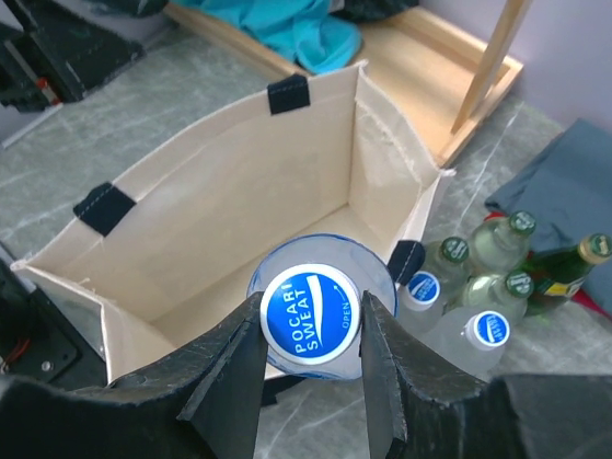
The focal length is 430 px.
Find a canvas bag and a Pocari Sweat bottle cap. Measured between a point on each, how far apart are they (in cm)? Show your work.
Canvas bag: at (163, 245), depth ≈ 43.1 cm
Pocari Sweat bottle cap: at (310, 306), depth ≈ 12.6 cm
Gap across the image ≈ 16.2 cm
Depth gap = 43.1 - 12.6 = 30.5 cm
Total distance = √(gap across the image² + depth gap²) = √(16.2² + 30.5²) = 34.5 cm
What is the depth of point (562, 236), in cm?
54.9
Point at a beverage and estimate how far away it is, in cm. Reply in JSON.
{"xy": [559, 271], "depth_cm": 44.8}
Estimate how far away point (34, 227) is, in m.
0.606
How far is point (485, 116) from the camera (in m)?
0.635
